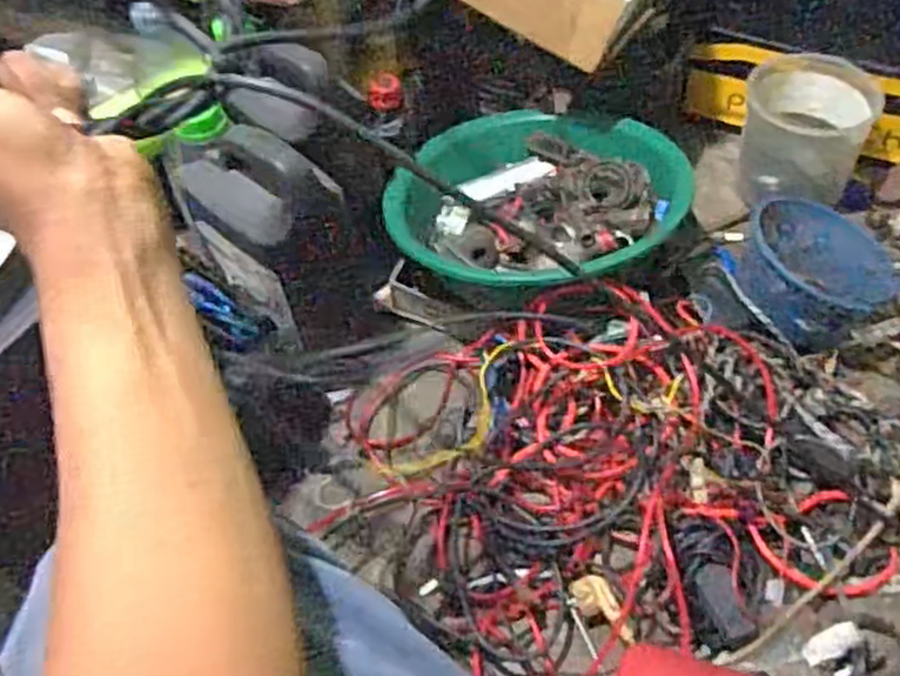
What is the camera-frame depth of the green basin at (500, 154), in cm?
104.2
